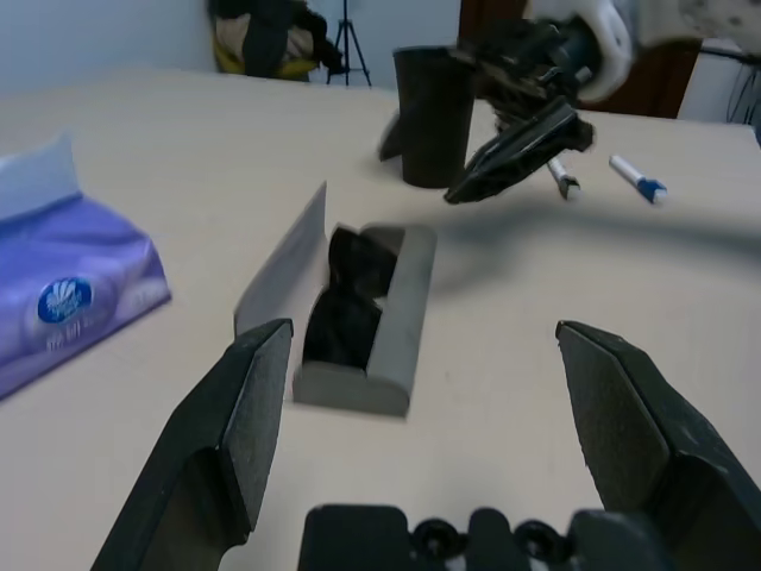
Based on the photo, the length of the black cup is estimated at 5.1 inches.
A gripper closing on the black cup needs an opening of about 2.5 inches.
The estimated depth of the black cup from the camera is 15.0 inches.
